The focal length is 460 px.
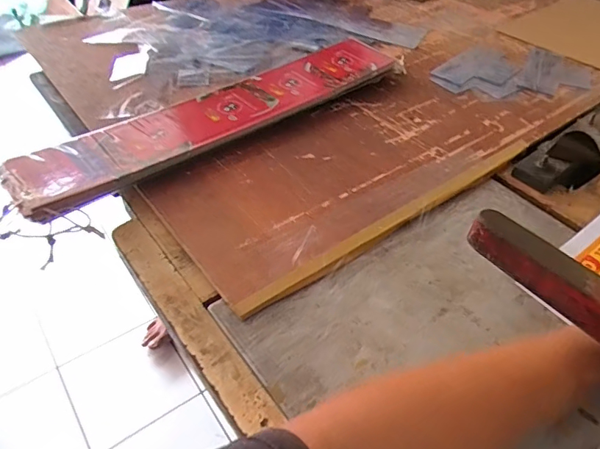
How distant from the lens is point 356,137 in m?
0.641

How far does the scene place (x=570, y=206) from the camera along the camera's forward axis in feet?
1.866

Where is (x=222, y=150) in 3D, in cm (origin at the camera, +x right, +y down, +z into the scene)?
(-10.0, -9.6, 59.6)

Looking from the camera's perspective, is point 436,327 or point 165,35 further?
point 165,35

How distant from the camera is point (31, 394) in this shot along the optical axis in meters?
1.347

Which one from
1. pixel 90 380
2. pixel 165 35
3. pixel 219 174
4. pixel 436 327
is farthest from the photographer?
pixel 90 380

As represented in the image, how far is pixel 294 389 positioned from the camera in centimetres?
38.9

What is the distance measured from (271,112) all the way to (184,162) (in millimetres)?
145

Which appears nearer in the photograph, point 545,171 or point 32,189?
point 32,189

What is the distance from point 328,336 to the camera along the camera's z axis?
0.427 m

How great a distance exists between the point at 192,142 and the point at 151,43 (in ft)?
1.254

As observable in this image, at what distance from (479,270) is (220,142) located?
353 millimetres

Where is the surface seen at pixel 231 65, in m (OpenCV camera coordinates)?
(-0.117, -0.270, 0.783)

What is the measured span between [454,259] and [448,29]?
2.096 feet

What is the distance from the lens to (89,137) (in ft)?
1.941

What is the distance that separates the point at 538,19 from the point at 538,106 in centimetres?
39.8

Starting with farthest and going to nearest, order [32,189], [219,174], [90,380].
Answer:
[90,380] > [219,174] > [32,189]

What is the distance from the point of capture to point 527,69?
2.625 ft

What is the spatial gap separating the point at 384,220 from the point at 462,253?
0.093m

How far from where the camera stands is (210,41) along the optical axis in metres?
0.826

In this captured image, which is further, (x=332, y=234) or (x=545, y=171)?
(x=545, y=171)

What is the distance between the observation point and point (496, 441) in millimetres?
312

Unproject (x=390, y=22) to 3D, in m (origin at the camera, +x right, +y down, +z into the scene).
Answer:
(0.193, -0.430, 0.975)
